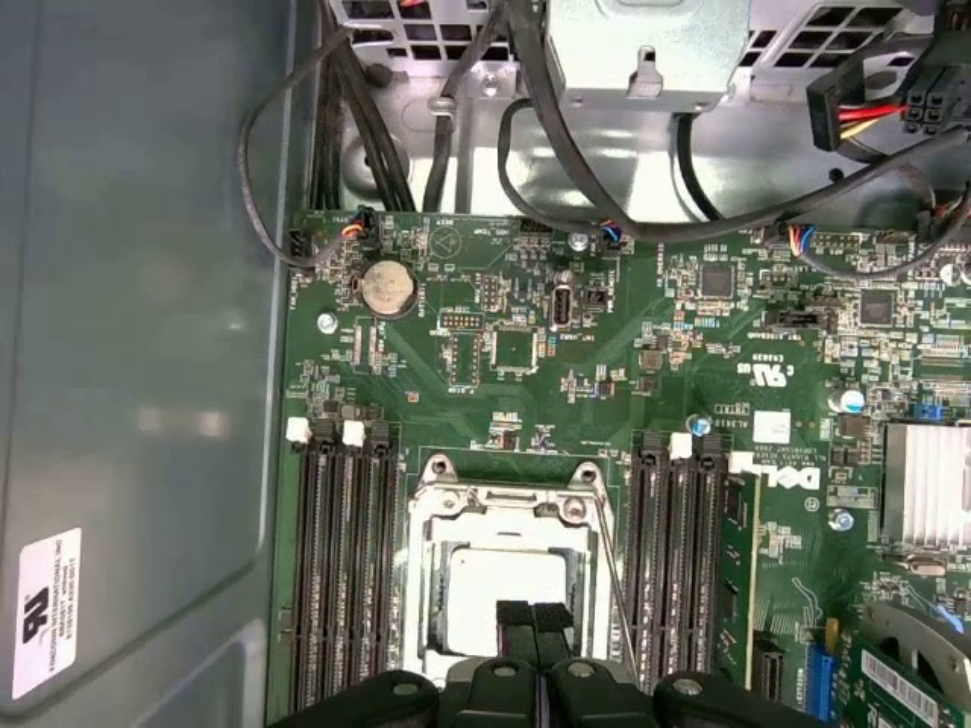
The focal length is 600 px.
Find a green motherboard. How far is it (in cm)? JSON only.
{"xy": [736, 387], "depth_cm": 22.1}
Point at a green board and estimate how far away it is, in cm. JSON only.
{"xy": [719, 329], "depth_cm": 22.2}
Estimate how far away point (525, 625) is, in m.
0.133
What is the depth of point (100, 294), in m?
0.134
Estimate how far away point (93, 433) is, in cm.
13.3
